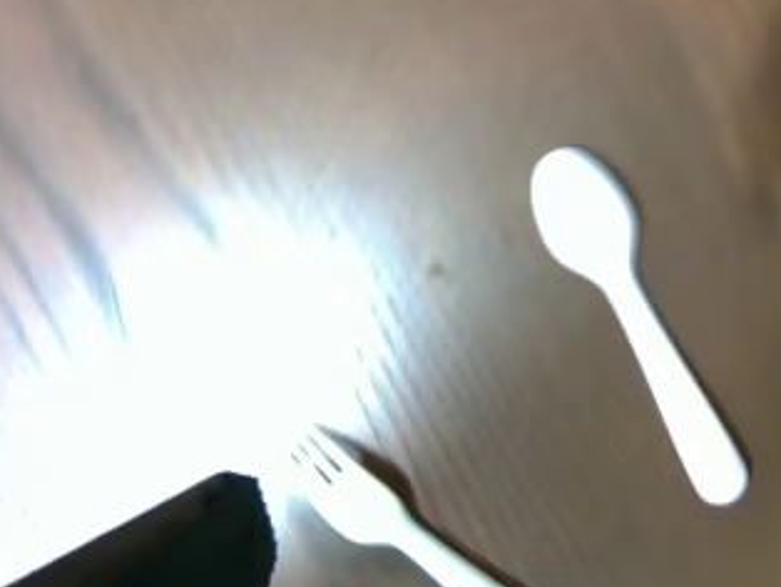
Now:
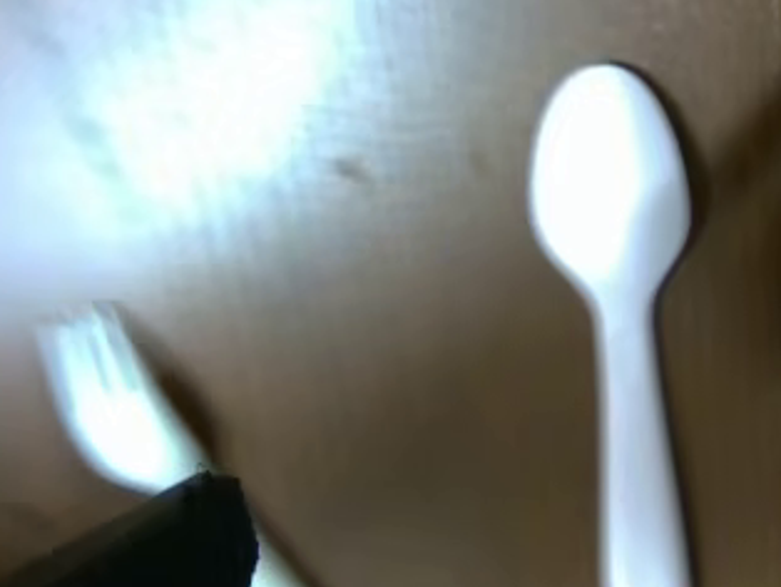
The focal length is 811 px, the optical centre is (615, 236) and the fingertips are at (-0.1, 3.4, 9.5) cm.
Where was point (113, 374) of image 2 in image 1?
[326, 471]
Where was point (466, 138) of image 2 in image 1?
[495, 223]
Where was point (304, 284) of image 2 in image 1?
[427, 355]
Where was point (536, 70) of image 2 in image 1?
[518, 172]
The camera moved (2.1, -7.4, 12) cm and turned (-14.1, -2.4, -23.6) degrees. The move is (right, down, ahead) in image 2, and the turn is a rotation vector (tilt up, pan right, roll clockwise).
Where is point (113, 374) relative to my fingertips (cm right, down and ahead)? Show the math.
Same point in image 1: (326, 471)
Lens distortion: small
With the camera's turn undone = (326, 471) rotated by (14.1, 2.4, 23.6) degrees = (342, 147)
Shift in x = 342 − 113 = 229 px
Pixels from centre = 342 − 615 = -273 px
Depth = (focal length × move right − pixels from centre × move ahead) ÷ shift = (811 × 2.1 − (-273) × 12) ÷ 229 = (1703.1 − (-3276)) ÷ 229 = 4979.1 ÷ 229 = 21.7 cm
Right of the camera ≈ -13.6 cm
Down from the camera ≈ 3.7 cm
From the fingertips = (right, down, depth) − fingertips = (-13.6, 3.7, 21.7) − (-0.1, 3.4, 9.5) = (-13.5, 0.3, 12.2) cm
Between the fingers? no
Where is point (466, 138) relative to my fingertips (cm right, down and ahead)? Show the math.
Same point in image 1: (495, 223)
Lens distortion: small
With the camera's turn undone = (495, 223) rotated by (14.1, 2.4, 23.6) degrees = (582, -18)
Shift in y = -18 − 138 = -156 px
Pixels from centre = -18 − 236 = -254 px
Depth = (focal length × move down − pixels from centre × move ahead) ÷ shift = (811 × (-7.4) − (-254) × 12) ÷ (-156) = (-6001.4 − (-3048)) ÷ (-156) = -2953.4 ÷ (-156) = 18.9 cm
Right of the camera = (x − centre x) × depth ÷ focal length = (466 − 615) × 18.9 ÷ 811 = -3.5 cm
Down from the camera = (y − centre y) × depth ÷ focal length = (138 − 236) × 18.9 ÷ 811 = -2.3 cm
From the fingertips = (right, down, depth) − fingertips = (-3.5, -2.3, 18.9) − (-0.1, 3.4, 9.5) = (-3.4, -5.7, 9.4) cm
Between the fingers? no
